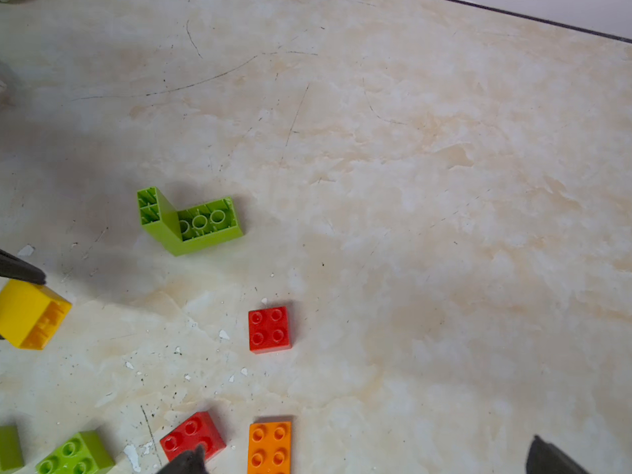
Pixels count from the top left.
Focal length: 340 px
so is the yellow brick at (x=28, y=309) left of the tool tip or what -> Yes.
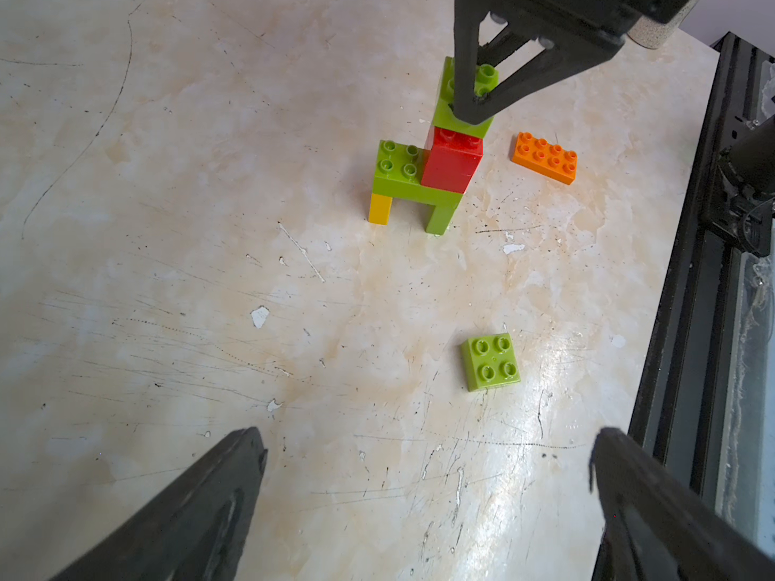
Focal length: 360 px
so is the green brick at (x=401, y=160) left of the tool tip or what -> Yes.
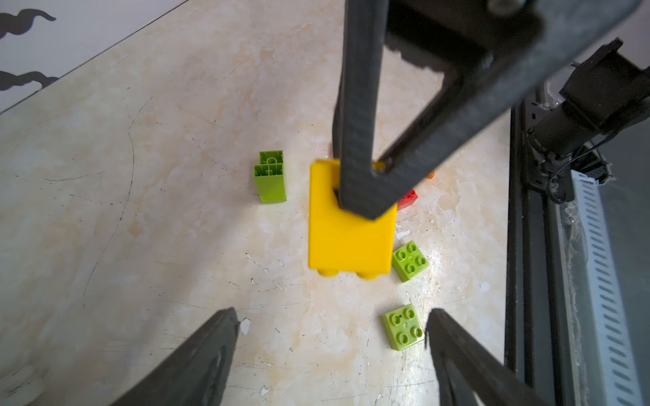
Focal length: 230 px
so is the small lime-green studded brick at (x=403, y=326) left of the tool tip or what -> No.
